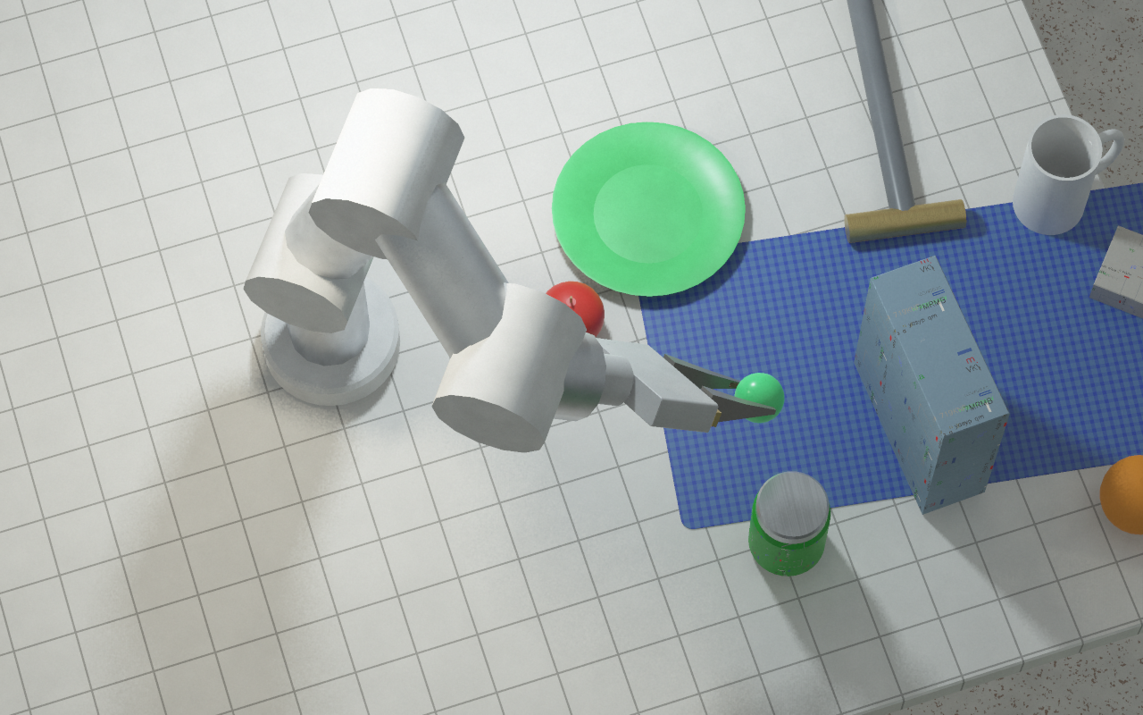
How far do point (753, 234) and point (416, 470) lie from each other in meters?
0.390

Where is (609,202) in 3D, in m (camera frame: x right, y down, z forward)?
(0.036, -0.145, 3.066)

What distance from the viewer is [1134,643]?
3.536 metres

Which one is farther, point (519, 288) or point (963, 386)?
point (963, 386)

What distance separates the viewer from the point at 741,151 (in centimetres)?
309.3

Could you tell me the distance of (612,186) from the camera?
307.2cm

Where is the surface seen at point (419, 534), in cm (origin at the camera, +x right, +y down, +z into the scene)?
(-13.7, 15.9, 294.0)

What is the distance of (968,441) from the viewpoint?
9.217ft

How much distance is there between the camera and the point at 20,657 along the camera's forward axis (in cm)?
289.5

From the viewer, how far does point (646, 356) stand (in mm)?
2749

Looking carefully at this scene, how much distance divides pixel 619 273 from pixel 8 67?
624 mm

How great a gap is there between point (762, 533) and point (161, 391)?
0.573 metres

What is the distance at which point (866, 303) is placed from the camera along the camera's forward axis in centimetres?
287.9

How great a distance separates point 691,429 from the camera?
8.823ft

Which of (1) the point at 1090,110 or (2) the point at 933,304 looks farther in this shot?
(1) the point at 1090,110

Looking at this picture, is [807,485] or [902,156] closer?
[807,485]

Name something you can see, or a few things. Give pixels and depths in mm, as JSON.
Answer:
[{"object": "hammer", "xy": [890, 149], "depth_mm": 3063}, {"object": "jar", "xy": [789, 524], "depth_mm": 2841}]

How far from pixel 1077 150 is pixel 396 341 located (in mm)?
653
